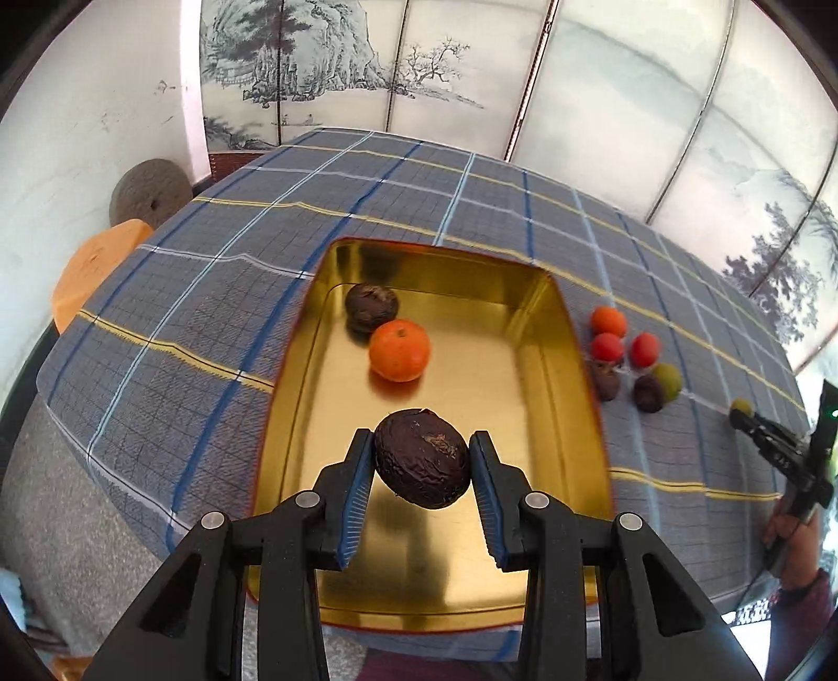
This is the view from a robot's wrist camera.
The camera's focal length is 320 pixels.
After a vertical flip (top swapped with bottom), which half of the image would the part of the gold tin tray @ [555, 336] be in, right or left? right
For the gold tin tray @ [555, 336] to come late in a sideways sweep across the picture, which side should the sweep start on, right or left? left
